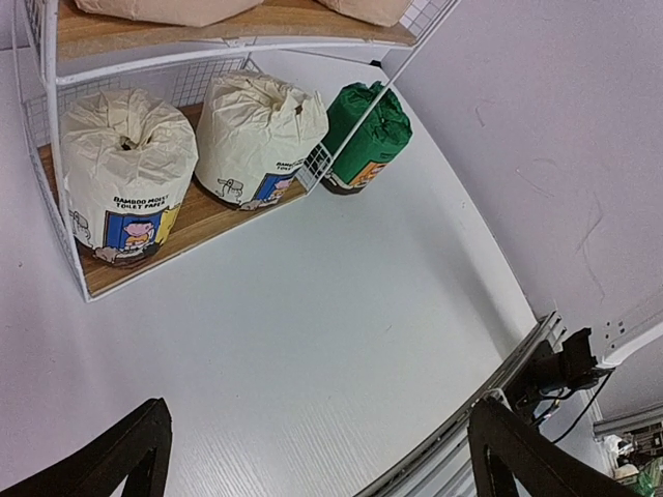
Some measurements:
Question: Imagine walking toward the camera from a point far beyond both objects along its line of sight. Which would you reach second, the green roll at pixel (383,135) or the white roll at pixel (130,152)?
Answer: The white roll.

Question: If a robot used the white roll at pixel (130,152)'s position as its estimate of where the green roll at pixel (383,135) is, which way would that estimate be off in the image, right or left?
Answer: Left.

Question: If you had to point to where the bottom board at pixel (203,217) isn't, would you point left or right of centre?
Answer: Right.

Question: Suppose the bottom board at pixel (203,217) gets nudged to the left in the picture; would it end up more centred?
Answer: No.

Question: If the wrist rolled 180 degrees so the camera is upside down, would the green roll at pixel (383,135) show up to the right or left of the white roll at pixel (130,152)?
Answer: Left.

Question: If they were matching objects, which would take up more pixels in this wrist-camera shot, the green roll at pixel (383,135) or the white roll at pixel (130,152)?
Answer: The white roll.

